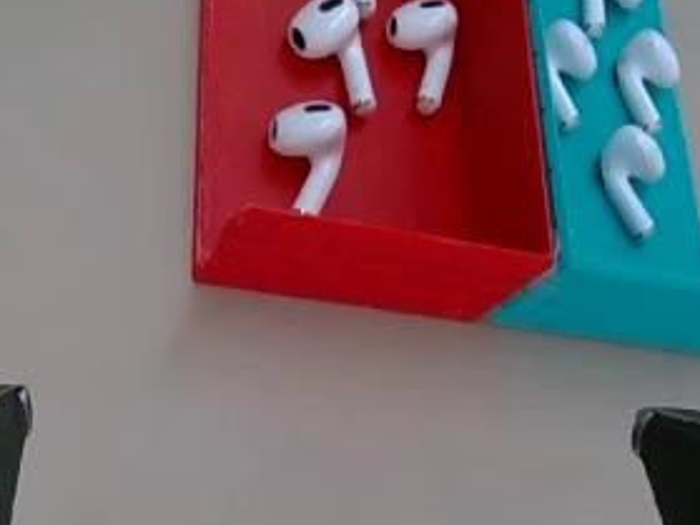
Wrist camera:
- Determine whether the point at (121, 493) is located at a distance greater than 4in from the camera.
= Yep.
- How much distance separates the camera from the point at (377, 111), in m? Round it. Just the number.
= 0.26
